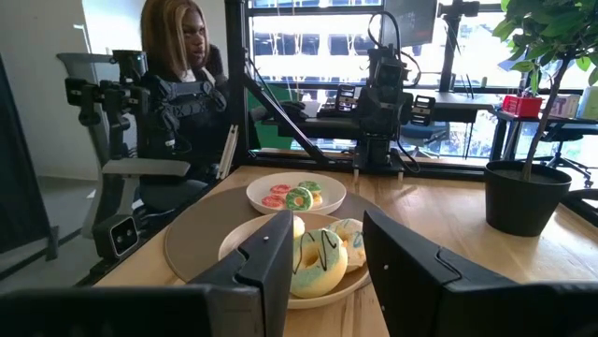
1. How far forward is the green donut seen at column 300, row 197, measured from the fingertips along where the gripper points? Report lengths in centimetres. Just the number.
40.5
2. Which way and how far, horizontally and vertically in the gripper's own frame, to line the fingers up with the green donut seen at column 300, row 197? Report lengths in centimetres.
left: 1.8 / down: 18.8
